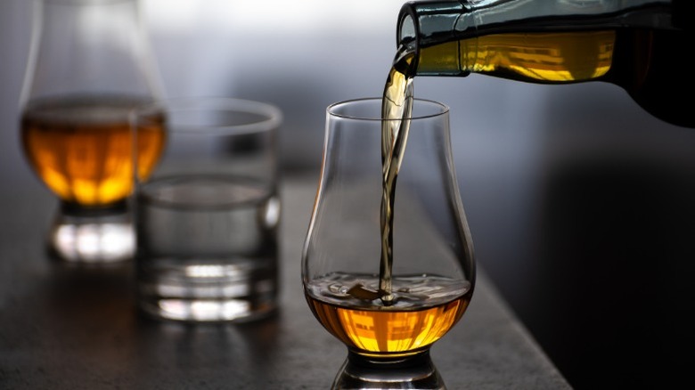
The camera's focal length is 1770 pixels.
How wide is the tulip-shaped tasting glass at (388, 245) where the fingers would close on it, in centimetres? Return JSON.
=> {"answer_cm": 6.4}
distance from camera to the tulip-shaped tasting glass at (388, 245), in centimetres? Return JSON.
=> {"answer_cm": 68.7}
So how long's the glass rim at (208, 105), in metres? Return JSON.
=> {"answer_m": 0.072}
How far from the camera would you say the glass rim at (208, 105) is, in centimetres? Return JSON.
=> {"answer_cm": 85.2}
